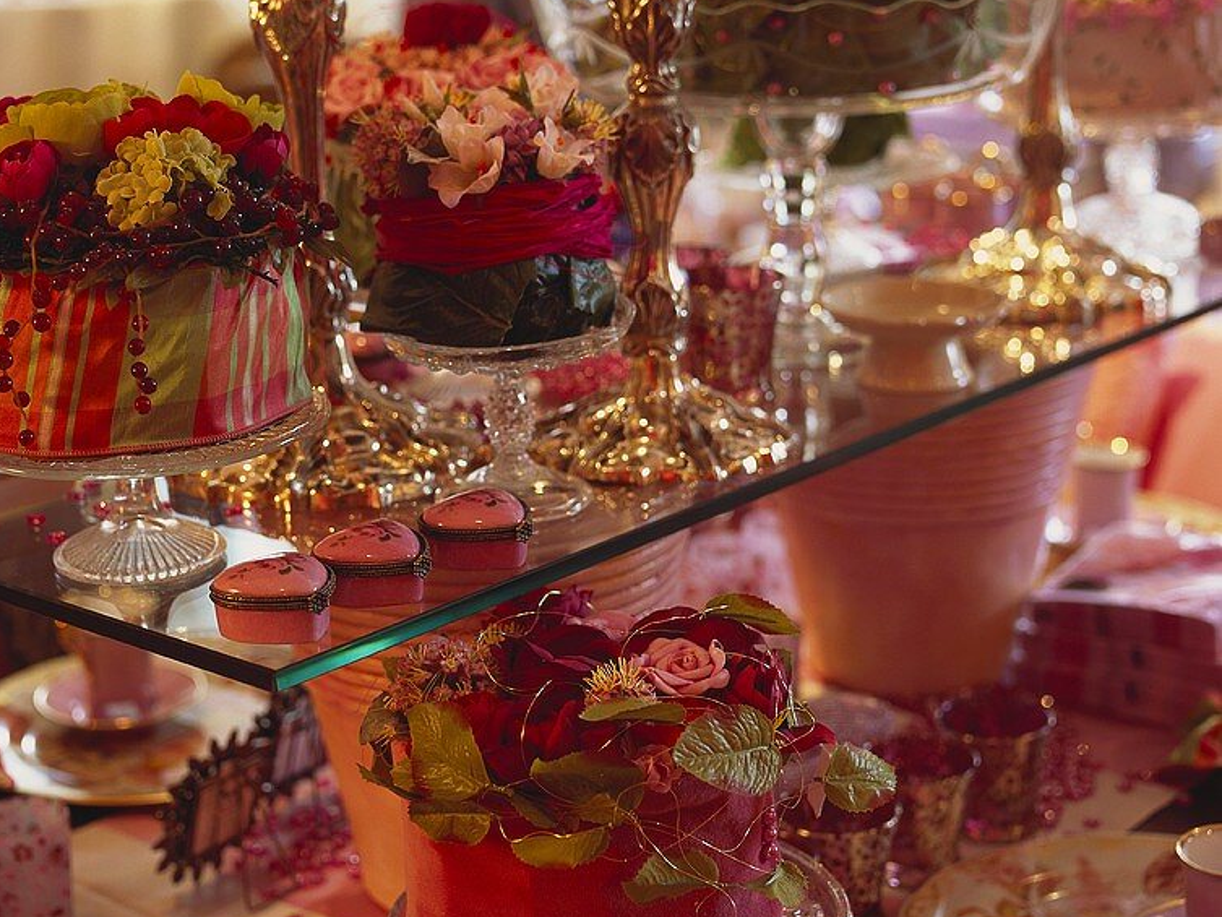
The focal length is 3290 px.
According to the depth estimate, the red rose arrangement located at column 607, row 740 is 5.5 ft from the camera.
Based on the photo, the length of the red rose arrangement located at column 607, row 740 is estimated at 0.9 ft.
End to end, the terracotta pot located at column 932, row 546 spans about 0.9 ft.
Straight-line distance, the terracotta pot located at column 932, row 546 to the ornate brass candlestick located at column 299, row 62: 2.1 ft.
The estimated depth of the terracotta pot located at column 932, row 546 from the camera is 7.5 ft.
